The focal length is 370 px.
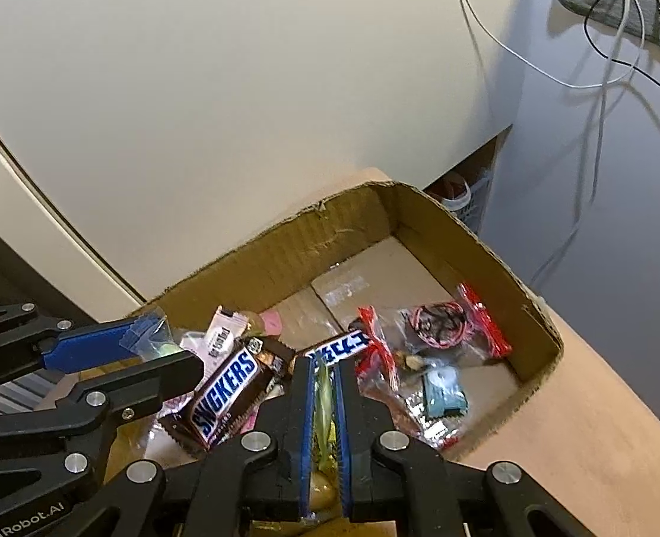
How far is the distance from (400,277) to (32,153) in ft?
0.865

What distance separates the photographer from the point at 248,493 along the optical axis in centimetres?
6.3

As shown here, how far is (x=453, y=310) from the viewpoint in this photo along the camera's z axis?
0.204 meters

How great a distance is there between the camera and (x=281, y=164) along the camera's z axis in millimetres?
310

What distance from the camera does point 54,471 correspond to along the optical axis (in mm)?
64

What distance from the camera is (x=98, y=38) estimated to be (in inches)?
5.84

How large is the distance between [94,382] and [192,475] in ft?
0.214

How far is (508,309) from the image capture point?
0.193 m

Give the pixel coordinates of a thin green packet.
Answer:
[324,404]

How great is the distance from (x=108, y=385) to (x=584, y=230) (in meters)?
0.695

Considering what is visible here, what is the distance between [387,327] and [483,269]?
0.067 meters

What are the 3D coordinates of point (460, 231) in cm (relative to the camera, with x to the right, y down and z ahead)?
(7.8, -2.2, 21.0)

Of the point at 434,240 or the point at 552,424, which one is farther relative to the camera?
the point at 434,240

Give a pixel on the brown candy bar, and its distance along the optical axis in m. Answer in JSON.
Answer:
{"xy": [228, 398], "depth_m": 0.174}

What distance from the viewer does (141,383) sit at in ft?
0.378

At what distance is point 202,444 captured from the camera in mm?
169

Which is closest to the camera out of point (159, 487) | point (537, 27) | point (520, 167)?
point (159, 487)

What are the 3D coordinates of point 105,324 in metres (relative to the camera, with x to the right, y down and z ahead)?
(-0.095, 0.023, 0.134)

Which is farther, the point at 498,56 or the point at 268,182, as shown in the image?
the point at 498,56
